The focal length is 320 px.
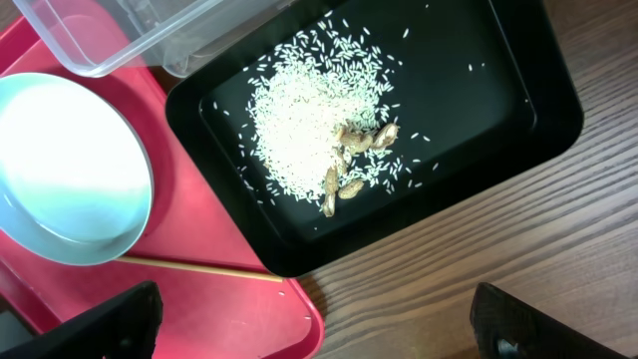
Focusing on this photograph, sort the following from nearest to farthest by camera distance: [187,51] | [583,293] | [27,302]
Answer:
[187,51], [583,293], [27,302]

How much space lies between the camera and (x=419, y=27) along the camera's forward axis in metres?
0.25

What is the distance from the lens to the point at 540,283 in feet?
1.01

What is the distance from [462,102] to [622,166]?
0.484 feet

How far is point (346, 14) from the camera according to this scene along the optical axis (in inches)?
9.98

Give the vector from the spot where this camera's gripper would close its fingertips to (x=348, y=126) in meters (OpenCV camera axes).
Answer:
(0.028, -0.080, 0.182)

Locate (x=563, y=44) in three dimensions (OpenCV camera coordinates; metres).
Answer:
(0.191, -0.104, 0.247)

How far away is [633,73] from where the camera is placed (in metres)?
0.25

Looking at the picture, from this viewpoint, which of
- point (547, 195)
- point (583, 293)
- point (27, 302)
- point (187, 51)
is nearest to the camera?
point (187, 51)

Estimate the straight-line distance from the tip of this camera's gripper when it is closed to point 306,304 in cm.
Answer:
26.0

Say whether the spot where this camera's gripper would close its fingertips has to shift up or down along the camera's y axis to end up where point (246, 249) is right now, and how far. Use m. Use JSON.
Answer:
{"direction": "down", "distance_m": 0.036}

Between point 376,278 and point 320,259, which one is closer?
point 320,259

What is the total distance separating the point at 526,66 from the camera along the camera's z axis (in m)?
0.24

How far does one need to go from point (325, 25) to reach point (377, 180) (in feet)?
0.45

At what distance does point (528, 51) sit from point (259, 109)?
0.21 meters

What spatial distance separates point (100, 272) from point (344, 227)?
27.3 cm

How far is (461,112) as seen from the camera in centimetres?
26.7

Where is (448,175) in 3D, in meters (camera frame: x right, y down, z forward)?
(0.116, -0.003, 0.283)

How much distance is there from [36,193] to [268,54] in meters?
0.28

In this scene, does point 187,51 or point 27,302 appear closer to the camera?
point 187,51

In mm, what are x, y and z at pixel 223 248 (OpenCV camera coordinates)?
(-93, 71, 328)

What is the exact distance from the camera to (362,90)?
268mm

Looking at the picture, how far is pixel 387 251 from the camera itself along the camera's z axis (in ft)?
1.03

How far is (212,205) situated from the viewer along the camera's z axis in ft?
1.03

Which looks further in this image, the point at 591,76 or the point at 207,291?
the point at 207,291

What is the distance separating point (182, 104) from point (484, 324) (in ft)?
0.84

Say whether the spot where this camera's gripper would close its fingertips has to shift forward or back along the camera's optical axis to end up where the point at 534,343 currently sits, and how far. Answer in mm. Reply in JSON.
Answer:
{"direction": "back", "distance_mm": 27}
